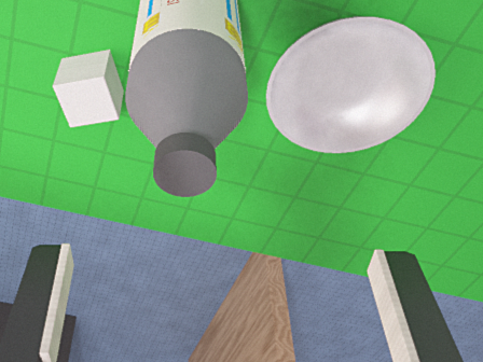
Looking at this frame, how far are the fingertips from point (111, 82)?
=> 31.5 cm
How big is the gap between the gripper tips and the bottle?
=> 16.1 cm
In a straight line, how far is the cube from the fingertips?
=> 30.4 cm
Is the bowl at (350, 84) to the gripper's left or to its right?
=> Right
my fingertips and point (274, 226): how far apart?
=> 45.0 cm
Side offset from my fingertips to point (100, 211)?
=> 8.5 cm to the left
